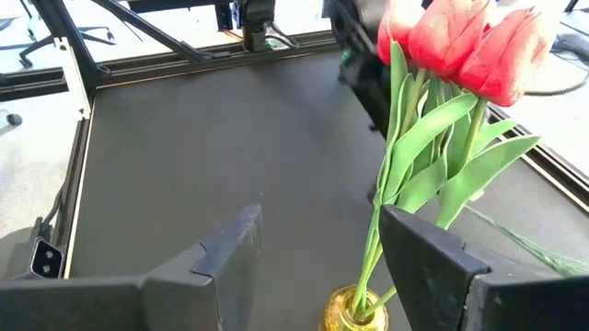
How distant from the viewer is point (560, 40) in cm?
278.6

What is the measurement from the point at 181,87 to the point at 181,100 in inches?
1.88

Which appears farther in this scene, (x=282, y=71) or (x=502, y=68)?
(x=282, y=71)

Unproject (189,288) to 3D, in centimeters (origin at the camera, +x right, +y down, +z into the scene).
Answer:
(-1.9, 2.1, 5.0)

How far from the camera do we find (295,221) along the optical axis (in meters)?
0.428

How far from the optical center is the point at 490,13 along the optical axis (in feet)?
0.438

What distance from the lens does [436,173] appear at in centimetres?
16.5

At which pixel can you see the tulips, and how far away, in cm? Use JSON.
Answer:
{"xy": [460, 46], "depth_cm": 13.6}

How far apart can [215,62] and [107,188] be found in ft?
1.229

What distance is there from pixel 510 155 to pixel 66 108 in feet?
2.374

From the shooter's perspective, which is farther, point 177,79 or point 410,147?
point 177,79

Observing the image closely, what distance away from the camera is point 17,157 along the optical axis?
1599 mm

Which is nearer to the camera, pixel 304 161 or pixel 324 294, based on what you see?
pixel 324 294

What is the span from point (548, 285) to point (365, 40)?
0.932 ft

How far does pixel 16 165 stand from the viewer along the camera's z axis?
1564 mm

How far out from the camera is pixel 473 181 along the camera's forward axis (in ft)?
0.499

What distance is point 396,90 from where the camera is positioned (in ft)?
0.571

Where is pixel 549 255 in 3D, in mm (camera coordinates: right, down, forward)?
(335, 121, 398)
